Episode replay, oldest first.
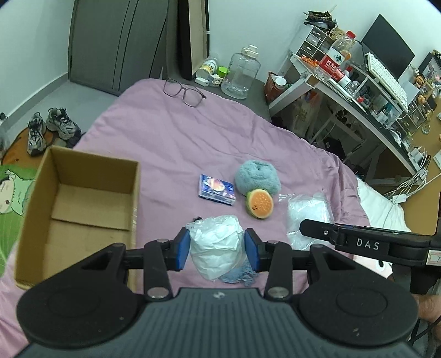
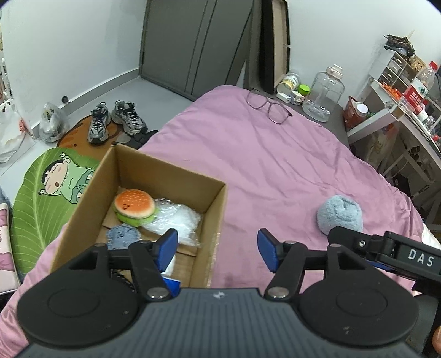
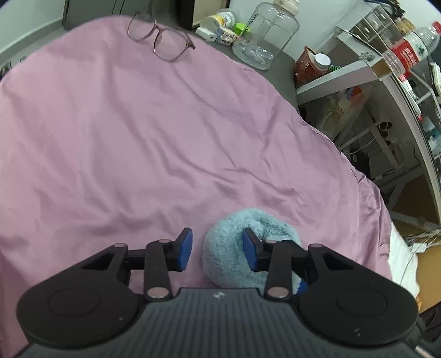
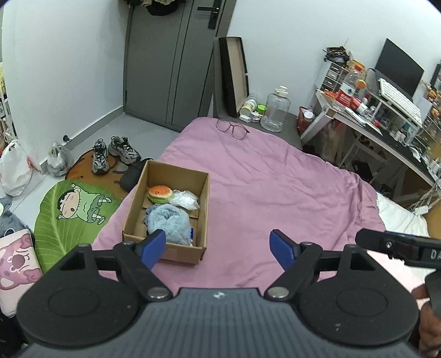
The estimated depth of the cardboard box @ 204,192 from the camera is 47.5 cm.
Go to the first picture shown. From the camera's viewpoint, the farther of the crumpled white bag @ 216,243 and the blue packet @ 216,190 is the blue packet.
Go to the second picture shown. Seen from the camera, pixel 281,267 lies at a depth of 7.7 cm.
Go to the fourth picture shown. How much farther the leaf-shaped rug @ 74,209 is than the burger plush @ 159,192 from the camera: 41.3 cm.
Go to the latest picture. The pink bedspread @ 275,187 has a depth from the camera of 63.6 cm.
